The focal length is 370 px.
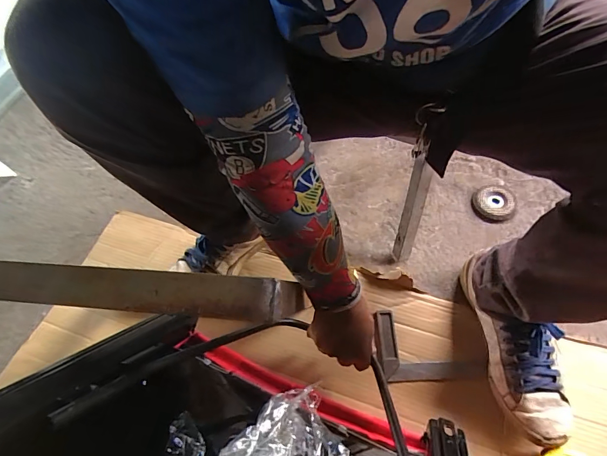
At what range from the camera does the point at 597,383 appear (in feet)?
1.843

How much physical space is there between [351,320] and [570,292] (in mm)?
247

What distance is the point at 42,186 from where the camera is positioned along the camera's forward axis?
0.851 meters

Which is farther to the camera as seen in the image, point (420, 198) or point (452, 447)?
point (420, 198)

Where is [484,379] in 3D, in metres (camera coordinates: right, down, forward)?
(0.284, 0.237, 0.579)

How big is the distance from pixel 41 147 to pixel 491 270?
1019mm

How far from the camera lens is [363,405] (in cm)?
54.6

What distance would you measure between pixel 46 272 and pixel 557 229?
0.491m

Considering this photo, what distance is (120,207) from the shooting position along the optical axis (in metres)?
0.789

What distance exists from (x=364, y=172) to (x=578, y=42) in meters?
0.525

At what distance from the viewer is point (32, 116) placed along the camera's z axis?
935 millimetres

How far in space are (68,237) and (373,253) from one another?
62.4cm

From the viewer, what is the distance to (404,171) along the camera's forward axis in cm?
79.0

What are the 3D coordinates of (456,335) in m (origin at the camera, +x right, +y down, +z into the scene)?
(0.255, 0.180, 0.616)

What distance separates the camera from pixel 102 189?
0.813 meters

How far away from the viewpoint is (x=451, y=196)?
2.484 ft

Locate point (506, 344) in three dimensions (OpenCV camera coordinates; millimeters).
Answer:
(295, 169, 535)

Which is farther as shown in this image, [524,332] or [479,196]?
[479,196]

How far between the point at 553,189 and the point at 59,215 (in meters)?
1.035

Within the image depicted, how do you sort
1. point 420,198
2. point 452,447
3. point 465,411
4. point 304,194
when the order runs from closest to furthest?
point 304,194, point 452,447, point 465,411, point 420,198

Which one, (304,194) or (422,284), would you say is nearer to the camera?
(304,194)

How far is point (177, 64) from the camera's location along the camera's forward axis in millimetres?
236

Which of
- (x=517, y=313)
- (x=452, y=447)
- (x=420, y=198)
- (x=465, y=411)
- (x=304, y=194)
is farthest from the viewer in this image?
(x=420, y=198)
